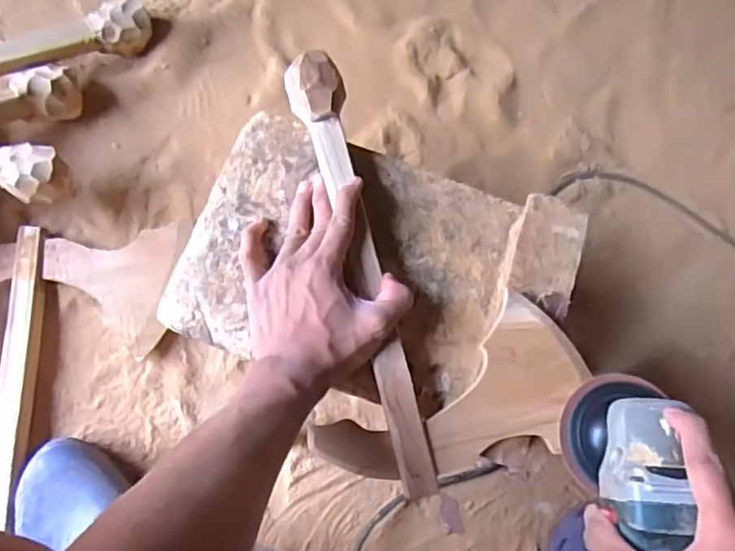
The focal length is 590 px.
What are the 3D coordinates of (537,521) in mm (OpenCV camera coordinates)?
(187, 270, 649)

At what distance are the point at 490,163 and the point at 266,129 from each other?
307 millimetres

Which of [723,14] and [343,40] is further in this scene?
[723,14]

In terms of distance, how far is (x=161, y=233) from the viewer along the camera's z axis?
0.633m

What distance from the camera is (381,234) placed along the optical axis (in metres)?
0.523

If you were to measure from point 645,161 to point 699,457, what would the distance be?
491 mm

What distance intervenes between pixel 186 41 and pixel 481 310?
1.513 feet

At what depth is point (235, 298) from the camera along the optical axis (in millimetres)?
493

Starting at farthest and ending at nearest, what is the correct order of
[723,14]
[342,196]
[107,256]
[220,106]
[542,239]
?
[723,14] > [220,106] > [107,256] > [542,239] > [342,196]

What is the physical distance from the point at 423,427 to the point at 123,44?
52.3cm

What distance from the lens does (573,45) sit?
754 millimetres

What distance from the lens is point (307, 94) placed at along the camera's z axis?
0.497 meters

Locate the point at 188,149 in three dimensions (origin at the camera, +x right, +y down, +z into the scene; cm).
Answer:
(-20.6, -14.5, 68.0)

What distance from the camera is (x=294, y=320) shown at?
45.2 centimetres

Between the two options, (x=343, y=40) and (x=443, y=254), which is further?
(x=343, y=40)

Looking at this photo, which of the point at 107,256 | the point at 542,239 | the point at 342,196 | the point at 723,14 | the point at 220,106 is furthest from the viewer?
the point at 723,14

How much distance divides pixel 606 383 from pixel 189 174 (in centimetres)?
48.5

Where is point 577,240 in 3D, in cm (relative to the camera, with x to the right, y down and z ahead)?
(18.8, -3.1, 53.0)

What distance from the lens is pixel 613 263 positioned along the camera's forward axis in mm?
730

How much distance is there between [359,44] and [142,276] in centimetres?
37.5

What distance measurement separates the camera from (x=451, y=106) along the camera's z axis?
72.7 centimetres

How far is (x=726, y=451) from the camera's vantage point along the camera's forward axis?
69.5cm
